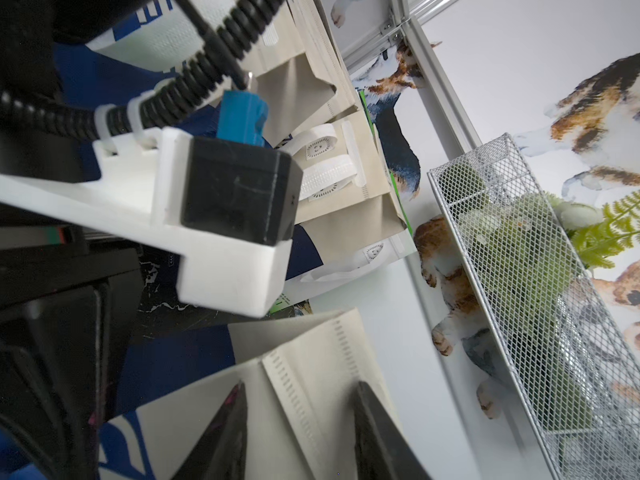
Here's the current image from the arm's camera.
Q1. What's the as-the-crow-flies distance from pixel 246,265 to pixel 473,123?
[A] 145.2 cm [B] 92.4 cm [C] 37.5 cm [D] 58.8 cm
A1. D

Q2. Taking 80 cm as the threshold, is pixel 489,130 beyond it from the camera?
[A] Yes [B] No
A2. B

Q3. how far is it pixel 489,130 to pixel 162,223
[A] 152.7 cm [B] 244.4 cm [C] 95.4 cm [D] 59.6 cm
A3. D

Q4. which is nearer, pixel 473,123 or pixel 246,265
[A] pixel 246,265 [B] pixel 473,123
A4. A

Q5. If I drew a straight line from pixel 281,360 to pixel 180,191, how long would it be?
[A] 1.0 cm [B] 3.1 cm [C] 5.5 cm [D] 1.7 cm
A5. C

